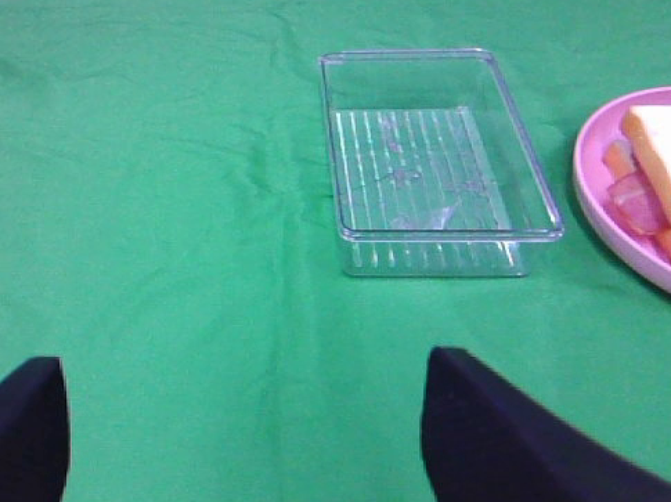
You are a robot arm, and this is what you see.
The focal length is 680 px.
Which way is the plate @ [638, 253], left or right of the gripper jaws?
right

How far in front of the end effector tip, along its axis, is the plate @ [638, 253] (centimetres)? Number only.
28.7

